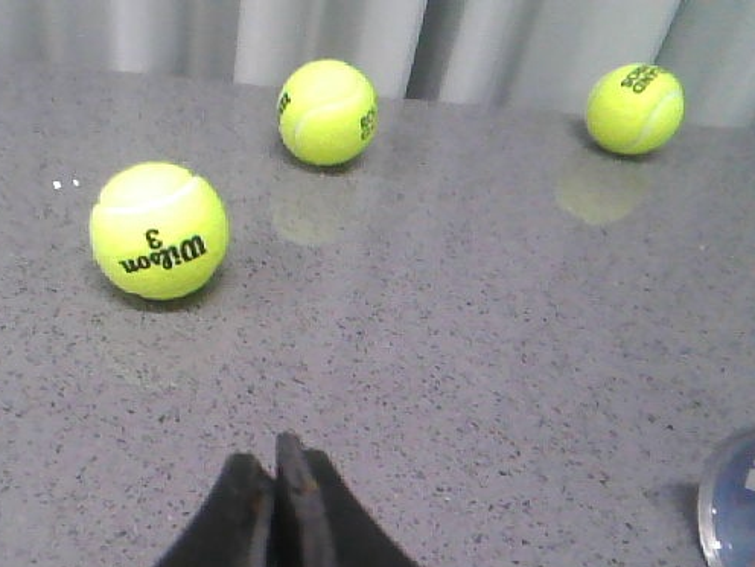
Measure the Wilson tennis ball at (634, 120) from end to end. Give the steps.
Real size ≈ 6.5 cm
Endpoints: (634, 64), (634, 154)
Apparent size = 154 - 64 = 90 px
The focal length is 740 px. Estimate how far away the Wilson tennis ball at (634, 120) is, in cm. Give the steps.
Distance from the camera = focal length × real size / apparent size = 740 × 6.5 / 90 = 53.4 cm
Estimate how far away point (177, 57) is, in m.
0.620
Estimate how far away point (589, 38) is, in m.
0.620
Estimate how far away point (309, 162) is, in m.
0.512
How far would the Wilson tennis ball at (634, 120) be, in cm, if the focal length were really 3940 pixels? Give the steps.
Distance from the camera = focal length × real size / apparent size = 3940 × 6.5 / 90 = 284.6 cm
